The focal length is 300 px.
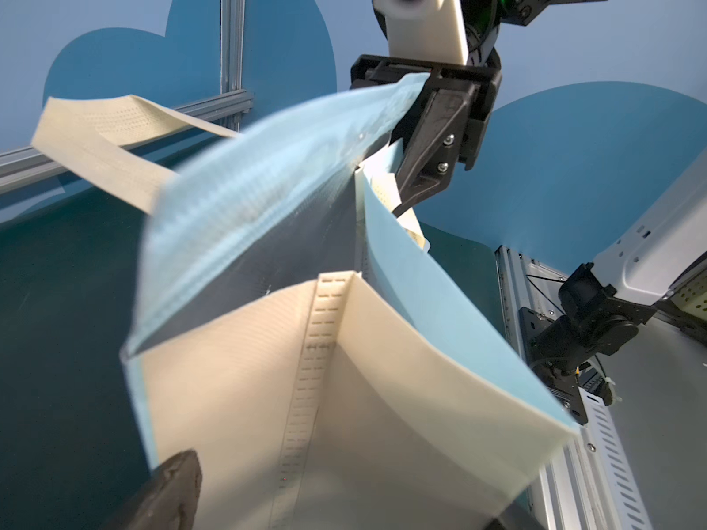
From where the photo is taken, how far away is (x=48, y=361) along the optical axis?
243 mm

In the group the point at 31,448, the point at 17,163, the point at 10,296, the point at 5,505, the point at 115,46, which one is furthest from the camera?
the point at 115,46

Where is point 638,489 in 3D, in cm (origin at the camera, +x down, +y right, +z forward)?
(25.3, 34.0, 38.0)

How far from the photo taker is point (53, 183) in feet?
1.24

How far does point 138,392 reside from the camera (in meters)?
0.06

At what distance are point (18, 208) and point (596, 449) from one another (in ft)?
2.61

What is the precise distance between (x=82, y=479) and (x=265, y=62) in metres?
0.73

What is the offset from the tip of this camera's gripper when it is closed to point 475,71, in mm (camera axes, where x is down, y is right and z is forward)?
(-166, 83, 105)

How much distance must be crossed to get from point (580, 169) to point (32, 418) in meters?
0.84

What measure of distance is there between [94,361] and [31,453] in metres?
0.08

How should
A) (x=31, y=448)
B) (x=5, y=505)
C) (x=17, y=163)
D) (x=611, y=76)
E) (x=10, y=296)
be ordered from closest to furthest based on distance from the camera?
(x=5, y=505)
(x=31, y=448)
(x=10, y=296)
(x=17, y=163)
(x=611, y=76)

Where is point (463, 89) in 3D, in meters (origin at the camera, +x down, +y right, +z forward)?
(-0.099, 0.065, 0.194)

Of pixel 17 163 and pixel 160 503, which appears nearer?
pixel 160 503

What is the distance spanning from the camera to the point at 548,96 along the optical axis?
1.861ft

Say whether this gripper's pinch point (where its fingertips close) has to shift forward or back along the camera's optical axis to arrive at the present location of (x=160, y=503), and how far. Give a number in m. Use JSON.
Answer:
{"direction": "back", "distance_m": 0.032}

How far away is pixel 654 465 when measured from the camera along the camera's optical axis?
416 millimetres

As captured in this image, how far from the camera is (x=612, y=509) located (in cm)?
34.7

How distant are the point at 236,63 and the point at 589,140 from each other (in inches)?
28.27

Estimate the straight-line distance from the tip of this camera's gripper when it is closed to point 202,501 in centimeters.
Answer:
4.0

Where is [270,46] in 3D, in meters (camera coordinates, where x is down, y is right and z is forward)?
(-0.436, -0.180, 0.640)

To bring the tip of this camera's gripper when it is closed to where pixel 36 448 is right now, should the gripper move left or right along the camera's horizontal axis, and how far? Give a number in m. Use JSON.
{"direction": "left", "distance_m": 0.240}

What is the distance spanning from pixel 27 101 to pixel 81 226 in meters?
0.15

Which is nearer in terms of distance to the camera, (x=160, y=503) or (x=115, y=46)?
(x=160, y=503)

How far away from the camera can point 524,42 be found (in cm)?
53.7

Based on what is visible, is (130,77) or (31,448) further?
(130,77)

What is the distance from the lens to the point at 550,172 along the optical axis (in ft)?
2.05

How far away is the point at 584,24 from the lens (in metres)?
0.51
